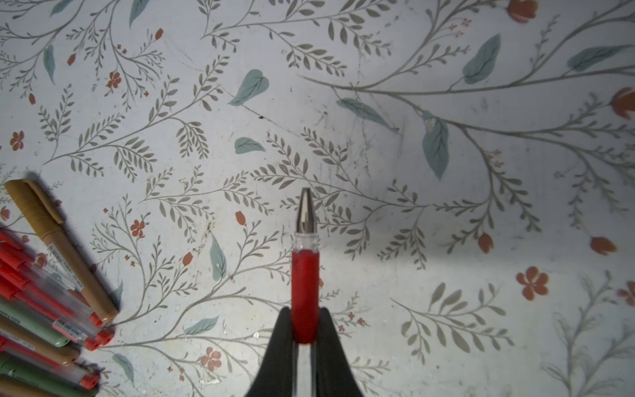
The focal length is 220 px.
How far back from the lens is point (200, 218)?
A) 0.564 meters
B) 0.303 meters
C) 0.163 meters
C)
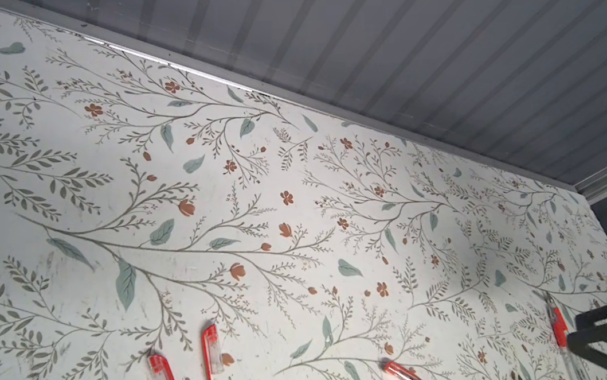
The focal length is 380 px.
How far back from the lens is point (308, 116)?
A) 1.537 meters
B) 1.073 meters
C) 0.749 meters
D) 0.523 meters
D)
